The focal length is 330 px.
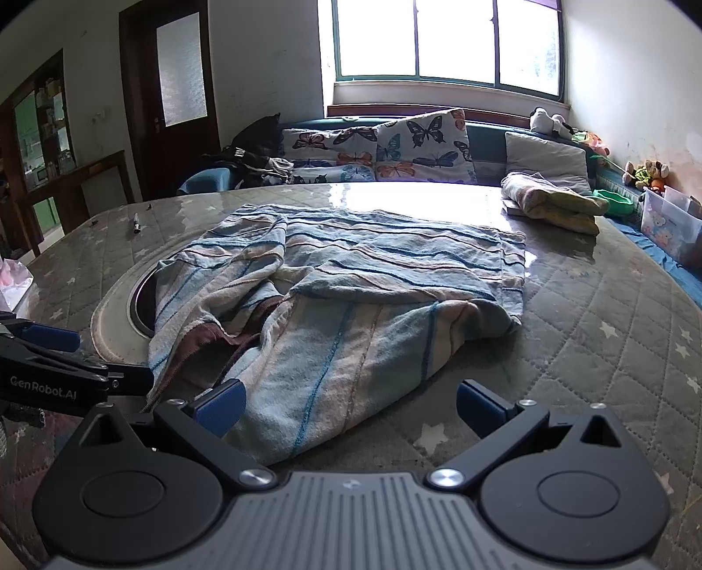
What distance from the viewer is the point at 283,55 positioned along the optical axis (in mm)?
1663

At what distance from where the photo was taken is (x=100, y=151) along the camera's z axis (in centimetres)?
202.9

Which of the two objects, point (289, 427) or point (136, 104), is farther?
point (136, 104)

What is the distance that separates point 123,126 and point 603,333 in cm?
308.1

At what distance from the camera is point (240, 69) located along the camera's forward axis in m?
1.71

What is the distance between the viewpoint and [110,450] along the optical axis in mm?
54

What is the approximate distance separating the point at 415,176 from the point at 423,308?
1667 mm

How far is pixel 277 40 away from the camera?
5.231ft

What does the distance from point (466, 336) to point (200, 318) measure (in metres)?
0.19

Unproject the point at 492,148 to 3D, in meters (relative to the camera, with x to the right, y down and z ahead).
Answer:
(0.905, -0.979, 1.746)

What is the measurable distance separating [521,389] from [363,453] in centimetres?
11.6

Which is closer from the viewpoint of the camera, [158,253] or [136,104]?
[158,253]

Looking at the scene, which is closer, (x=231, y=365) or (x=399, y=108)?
(x=231, y=365)

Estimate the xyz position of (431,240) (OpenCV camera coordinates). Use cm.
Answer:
(9.7, -7.3, 36.5)

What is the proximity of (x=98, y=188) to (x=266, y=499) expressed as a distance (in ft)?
10.87

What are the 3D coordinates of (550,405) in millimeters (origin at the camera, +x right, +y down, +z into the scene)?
(135, 68, 181)

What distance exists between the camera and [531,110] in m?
2.10

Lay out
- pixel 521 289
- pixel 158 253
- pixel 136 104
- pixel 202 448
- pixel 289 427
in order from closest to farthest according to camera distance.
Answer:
pixel 202 448 → pixel 289 427 → pixel 521 289 → pixel 158 253 → pixel 136 104

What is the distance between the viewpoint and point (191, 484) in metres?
0.05

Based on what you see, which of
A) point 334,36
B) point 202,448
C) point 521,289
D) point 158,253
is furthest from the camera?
point 334,36

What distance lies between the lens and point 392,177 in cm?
169.8

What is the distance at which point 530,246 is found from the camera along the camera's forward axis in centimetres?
37.0

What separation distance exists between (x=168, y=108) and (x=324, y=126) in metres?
1.56
